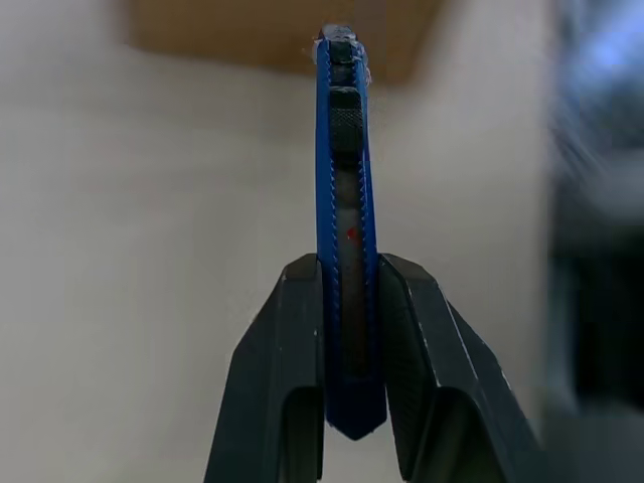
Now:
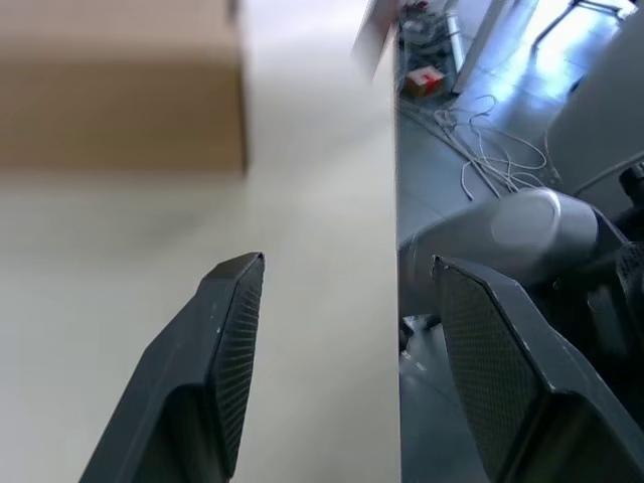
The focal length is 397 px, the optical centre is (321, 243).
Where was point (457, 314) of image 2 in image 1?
on the gripper
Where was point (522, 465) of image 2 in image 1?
on the gripper
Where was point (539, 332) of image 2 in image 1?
on the gripper
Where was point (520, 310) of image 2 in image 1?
on the gripper
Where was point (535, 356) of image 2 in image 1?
on the gripper
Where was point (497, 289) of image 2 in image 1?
on the gripper
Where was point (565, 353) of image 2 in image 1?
on the gripper
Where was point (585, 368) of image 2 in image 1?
on the gripper
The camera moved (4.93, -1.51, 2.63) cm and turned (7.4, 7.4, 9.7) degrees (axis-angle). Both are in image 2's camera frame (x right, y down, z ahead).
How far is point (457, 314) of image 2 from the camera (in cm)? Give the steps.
Match in image 1: it moves with the camera, so can't triangulate
Depth ≈ 8.9 cm
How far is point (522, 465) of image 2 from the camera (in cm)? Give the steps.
Match in image 1: it moves with the camera, so can't triangulate
Depth ≈ 6.5 cm
